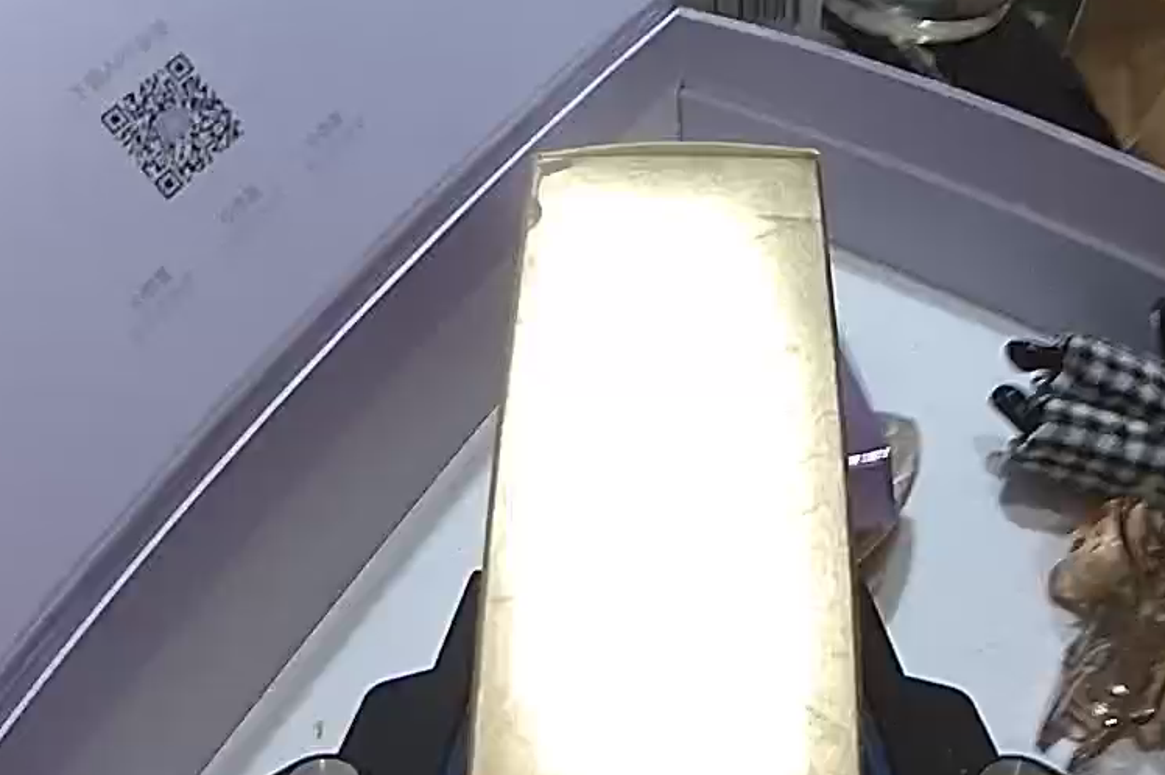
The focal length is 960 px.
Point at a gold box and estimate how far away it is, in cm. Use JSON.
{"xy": [665, 710], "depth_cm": 8.0}
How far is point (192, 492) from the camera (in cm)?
13.8
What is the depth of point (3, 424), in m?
0.120
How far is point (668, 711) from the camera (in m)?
0.080
